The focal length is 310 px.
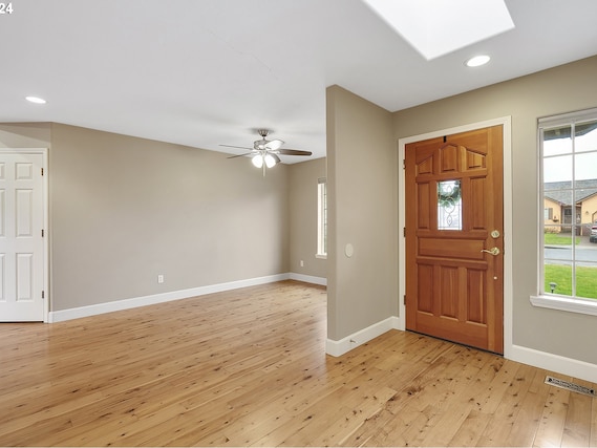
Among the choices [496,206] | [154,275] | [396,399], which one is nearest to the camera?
[396,399]

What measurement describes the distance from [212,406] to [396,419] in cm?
125

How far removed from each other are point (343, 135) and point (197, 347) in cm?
262

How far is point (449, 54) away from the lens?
2401 mm

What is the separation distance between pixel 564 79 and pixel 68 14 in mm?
3749

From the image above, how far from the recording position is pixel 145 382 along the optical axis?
2.50 metres

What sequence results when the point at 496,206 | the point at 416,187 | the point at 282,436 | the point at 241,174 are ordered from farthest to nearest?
the point at 241,174
the point at 416,187
the point at 496,206
the point at 282,436

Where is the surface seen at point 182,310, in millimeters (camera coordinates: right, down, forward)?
(-1711, 1266, 4536)

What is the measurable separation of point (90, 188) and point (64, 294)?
4.81 ft

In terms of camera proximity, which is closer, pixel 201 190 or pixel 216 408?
pixel 216 408

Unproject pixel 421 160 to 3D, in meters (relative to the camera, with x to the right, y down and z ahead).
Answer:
(1.37, -0.71, 3.40)

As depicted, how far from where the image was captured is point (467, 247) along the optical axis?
307 cm

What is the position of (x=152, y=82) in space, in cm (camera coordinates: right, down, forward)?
(-137, -134, 291)

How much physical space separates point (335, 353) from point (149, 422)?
162 centimetres

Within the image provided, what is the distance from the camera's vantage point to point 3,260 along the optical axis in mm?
3991

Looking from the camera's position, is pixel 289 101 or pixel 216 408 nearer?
pixel 216 408

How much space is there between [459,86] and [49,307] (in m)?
5.47

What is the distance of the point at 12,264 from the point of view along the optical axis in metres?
4.00

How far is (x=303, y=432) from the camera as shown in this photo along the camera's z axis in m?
1.88

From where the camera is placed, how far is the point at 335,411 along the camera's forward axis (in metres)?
2.08

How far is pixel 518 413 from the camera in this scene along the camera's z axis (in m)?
2.04

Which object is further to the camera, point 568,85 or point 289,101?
point 289,101

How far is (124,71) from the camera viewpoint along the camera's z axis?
8.87 feet
